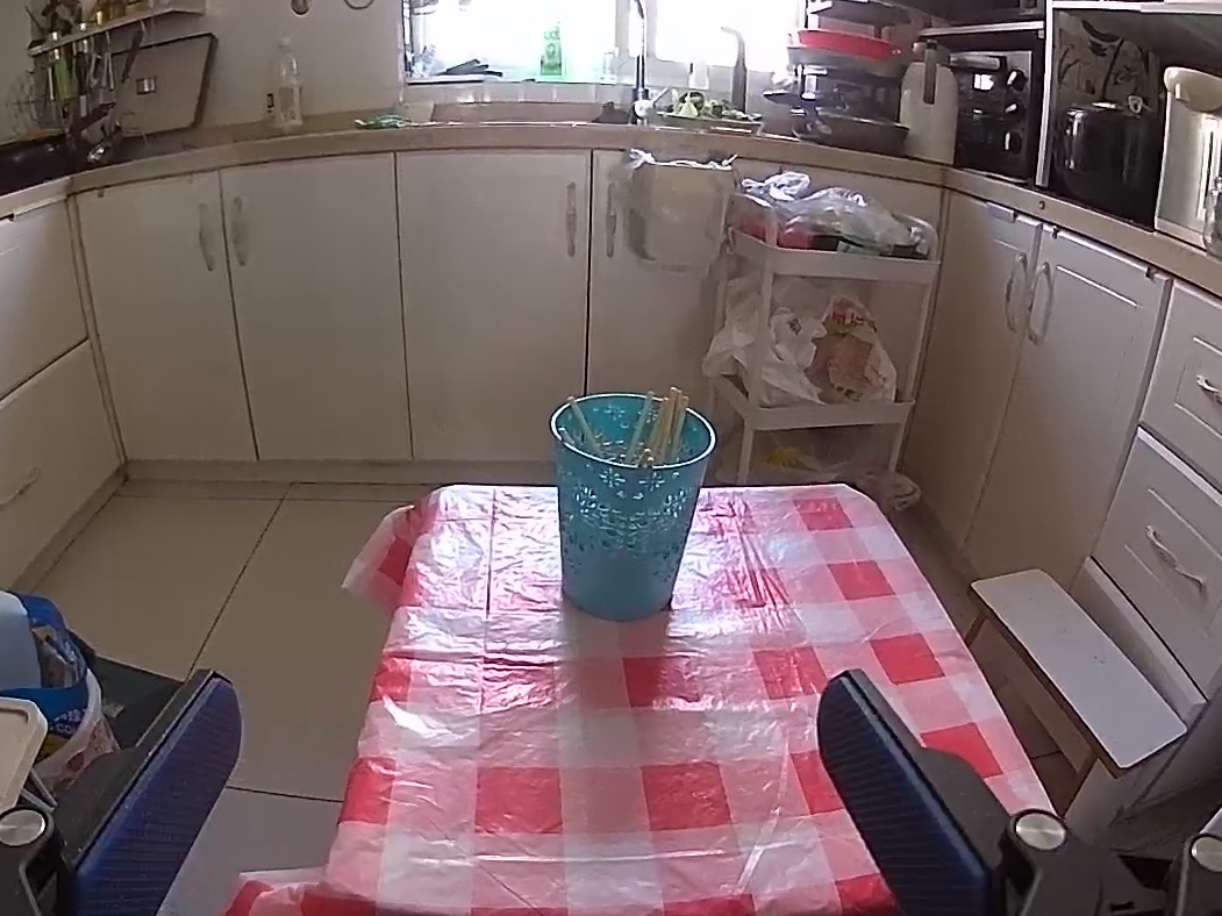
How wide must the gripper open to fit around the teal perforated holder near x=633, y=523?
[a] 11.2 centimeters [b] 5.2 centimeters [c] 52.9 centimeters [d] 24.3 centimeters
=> [a] 11.2 centimeters
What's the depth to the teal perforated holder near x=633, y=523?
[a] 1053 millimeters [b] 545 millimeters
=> [b] 545 millimeters
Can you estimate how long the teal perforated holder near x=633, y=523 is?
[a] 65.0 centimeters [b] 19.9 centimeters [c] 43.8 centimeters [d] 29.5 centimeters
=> [b] 19.9 centimeters
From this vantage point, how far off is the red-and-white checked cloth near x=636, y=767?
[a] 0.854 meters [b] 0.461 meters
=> [b] 0.461 meters
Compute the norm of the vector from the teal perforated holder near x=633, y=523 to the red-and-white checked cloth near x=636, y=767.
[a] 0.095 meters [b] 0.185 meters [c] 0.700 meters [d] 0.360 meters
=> [b] 0.185 meters
